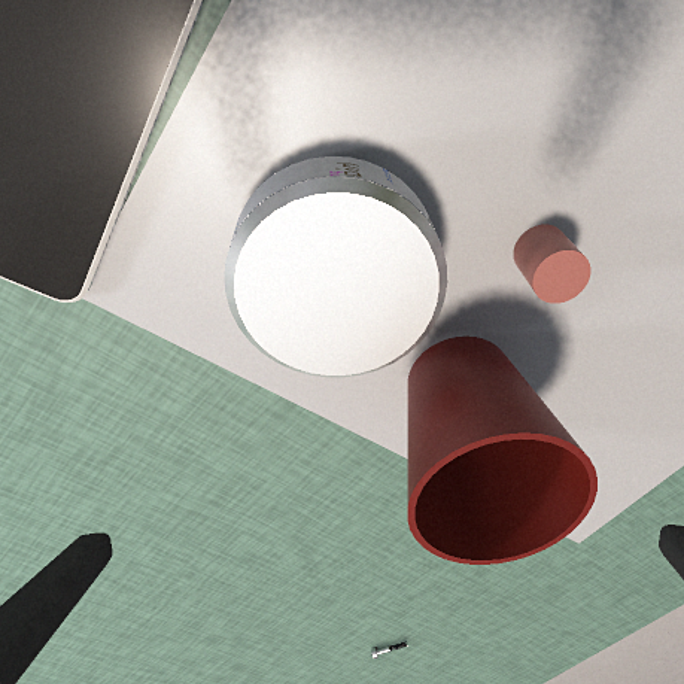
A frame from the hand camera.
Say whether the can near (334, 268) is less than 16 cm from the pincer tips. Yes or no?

Yes.

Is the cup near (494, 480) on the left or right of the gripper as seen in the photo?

The cup near (494, 480)? right.

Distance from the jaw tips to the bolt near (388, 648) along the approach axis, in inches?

9.9 in more.

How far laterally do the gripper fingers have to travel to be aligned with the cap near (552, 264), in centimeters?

Probably 6.7 cm right.

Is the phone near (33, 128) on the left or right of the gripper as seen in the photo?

Pretty sure it's left.

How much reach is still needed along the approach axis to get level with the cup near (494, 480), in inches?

5.7 in.

